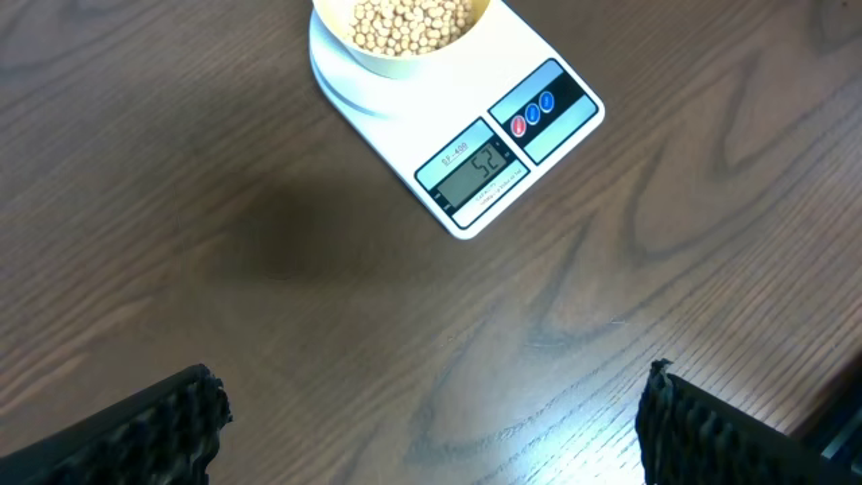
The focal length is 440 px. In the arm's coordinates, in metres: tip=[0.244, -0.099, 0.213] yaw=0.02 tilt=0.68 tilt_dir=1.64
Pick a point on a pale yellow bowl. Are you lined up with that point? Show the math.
Pale yellow bowl: pixel (391, 66)
Going straight down, the gripper lands at: (443, 359)
Error right in the picture ≈ -0.034 m
Error up in the picture ≈ 0.184 m
Picture right, in the arm's axes = (cos(yaw), sin(yaw)) = (cos(0.02), sin(0.02)) = (1.000, 0.020)
Picture up, in the arm's axes = (-sin(yaw), cos(yaw)) = (-0.020, 1.000)
Move = error right × picture right + error up × picture up = -0.034 × (1.000, 0.020) + 0.184 × (-0.020, 1.000) = (-0.038, 0.183) m
New position = tip + move = (0.244, -0.099) + (-0.038, 0.183) = (0.206, 0.084) m
Distance to move = √((-0.038)² + 0.183²) = 0.187 m
Lined up (within 0.02 m)? 0.187 ≥ 0.02, so no
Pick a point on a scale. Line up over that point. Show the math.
Scale: pixel (472, 125)
Going straight down, the gripper lands at: (443, 359)
Error right in the picture ≈ 0.019 m
Error up in the picture ≈ 0.167 m
Picture right, in the arm's axes = (cos(yaw), sin(yaw)) = (cos(0.02), sin(0.02)) = (1.000, 0.020)
Picture up, in the arm's axes = (-sin(yaw), cos(yaw)) = (-0.020, 1.000)
Move = error right × picture right + error up × picture up = 0.019 × (1.000, 0.020) + 0.167 × (-0.020, 1.000) = (0.016, 0.167) m
New position = tip + move = (0.244, -0.099) + (0.016, 0.167) = (0.260, 0.068) m
Distance to move = √(0.016² + 0.167²) = 0.168 m
Lined up already (within 0.02 m)? 0.168 ≥ 0.02, so no
